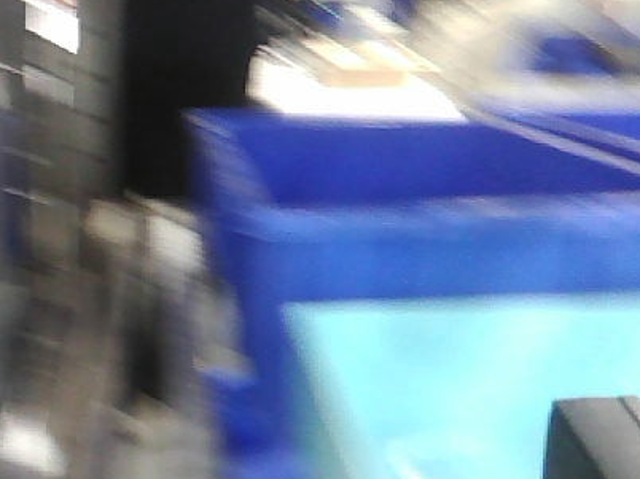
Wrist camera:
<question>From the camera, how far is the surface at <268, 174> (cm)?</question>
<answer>Somewhere near 86.2 cm.</answer>
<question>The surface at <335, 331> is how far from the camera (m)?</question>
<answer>Close to 0.517 m.</answer>
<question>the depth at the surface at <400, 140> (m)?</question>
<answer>About 0.894 m from the camera.</answer>
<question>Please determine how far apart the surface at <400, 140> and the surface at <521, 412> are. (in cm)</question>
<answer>Somewhere around 40.7 cm.</answer>
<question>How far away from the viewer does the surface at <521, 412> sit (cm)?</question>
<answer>The camera is 56.4 cm from the surface at <521, 412>.</answer>
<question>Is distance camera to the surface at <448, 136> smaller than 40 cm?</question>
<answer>No</answer>
